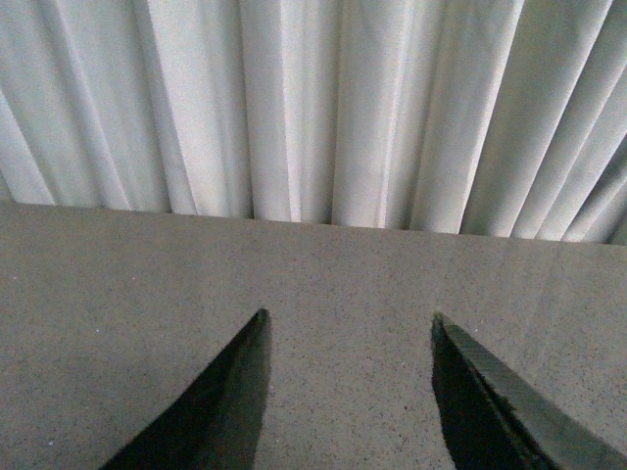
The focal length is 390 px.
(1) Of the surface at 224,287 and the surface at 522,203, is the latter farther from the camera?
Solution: Yes
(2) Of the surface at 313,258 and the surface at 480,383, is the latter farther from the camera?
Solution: No
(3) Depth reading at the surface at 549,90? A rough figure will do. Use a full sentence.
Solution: The camera is separated from the surface at 549,90 by 48 cm.
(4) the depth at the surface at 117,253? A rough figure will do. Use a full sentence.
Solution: The estimated depth of the surface at 117,253 from the camera is 57 cm.
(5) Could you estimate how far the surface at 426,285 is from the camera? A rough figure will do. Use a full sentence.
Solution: The photo places the surface at 426,285 at a depth of 52 cm.
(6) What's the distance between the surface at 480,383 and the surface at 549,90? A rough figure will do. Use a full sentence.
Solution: The direct distance between the surface at 480,383 and the surface at 549,90 works out to 53 cm.
